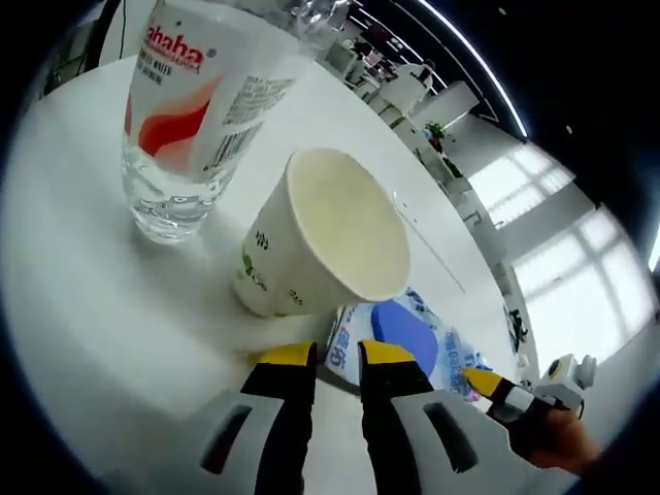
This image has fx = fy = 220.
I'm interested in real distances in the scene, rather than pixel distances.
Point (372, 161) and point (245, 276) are 35.5 centimeters apart.
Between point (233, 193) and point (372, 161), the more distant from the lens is point (372, 161).
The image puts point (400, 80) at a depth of 186.7 centimeters.
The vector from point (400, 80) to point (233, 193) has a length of 263.8 centimeters.
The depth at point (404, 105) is 206.3 centimeters.
